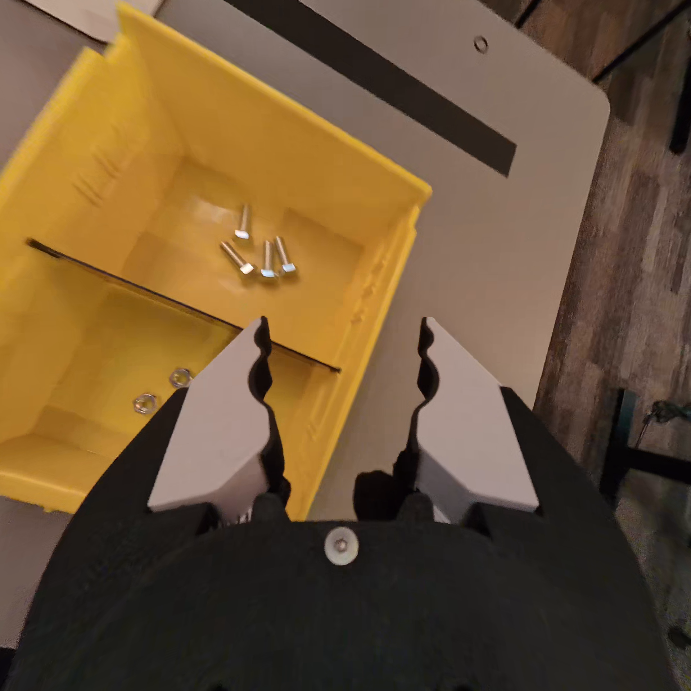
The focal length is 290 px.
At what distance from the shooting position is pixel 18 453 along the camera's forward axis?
196mm

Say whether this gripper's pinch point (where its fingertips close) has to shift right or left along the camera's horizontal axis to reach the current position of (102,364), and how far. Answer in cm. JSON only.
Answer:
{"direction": "left", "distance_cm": 19.7}

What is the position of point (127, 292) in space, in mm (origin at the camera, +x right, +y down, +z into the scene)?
(-181, -44, 241)

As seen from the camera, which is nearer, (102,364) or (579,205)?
(102,364)

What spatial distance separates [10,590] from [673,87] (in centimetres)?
277.0

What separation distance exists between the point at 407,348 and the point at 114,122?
0.928 ft

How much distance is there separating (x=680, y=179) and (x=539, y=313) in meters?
2.002

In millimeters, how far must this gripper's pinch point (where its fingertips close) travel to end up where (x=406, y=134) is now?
283

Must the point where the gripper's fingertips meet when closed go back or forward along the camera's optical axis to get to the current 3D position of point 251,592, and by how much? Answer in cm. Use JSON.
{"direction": "back", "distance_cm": 10.8}

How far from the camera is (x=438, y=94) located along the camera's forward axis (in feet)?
1.091

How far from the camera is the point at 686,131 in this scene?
4.778ft

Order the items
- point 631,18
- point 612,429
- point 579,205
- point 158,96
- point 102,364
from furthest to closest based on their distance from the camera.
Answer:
point 631,18 > point 612,429 > point 579,205 > point 102,364 > point 158,96

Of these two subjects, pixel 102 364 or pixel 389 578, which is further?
pixel 102 364

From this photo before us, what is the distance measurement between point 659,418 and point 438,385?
6.148 ft

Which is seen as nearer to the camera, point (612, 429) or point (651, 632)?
point (651, 632)

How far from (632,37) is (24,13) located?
2419 millimetres

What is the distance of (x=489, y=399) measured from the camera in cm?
8.5

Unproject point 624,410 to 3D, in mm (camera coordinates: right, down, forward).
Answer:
(1200, 279, 1247)

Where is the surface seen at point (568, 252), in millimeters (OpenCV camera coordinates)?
(278, -116, 362)

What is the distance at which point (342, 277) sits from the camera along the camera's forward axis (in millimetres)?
289

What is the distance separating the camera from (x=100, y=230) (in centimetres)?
20.8

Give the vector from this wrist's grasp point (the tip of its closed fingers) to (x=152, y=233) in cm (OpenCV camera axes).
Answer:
(-16.7, -8.1, 9.7)

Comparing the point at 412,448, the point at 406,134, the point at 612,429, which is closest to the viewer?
the point at 412,448

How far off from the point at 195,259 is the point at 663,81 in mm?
2483

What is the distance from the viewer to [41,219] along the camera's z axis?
166 millimetres

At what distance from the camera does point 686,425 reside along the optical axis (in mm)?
1376

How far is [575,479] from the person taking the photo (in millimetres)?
64
